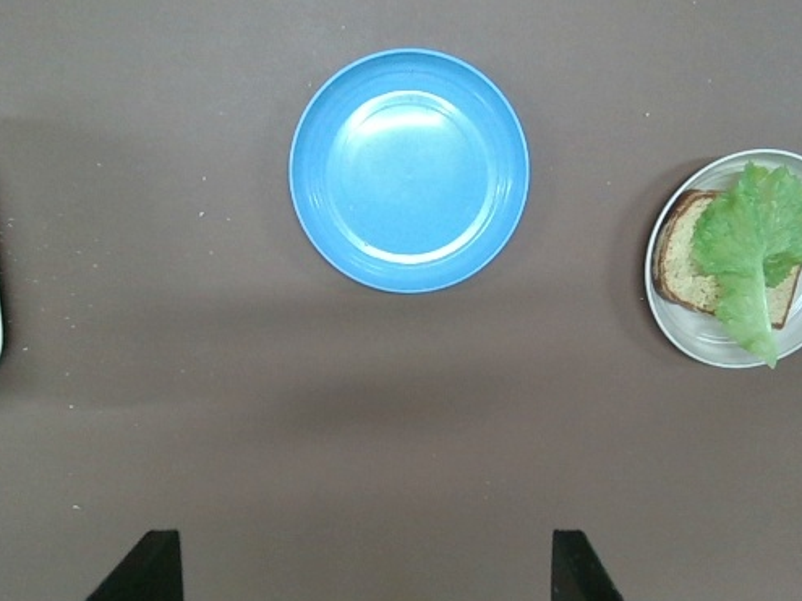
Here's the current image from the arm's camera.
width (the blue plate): 7.8 in
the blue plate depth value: 21.1 in
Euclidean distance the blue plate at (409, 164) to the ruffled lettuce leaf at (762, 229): 12.1 in
